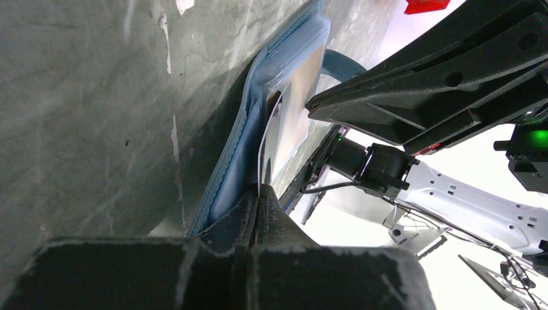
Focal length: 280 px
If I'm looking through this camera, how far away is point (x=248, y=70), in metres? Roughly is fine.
Approx. 0.13 metres.

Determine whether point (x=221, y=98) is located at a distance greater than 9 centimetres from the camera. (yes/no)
Yes.

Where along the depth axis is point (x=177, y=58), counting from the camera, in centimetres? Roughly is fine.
Approx. 9 centimetres.

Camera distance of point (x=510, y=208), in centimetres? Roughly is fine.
Approx. 41 centimetres.

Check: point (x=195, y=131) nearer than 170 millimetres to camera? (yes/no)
Yes.

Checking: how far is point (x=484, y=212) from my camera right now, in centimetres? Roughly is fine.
Approx. 41 centimetres.

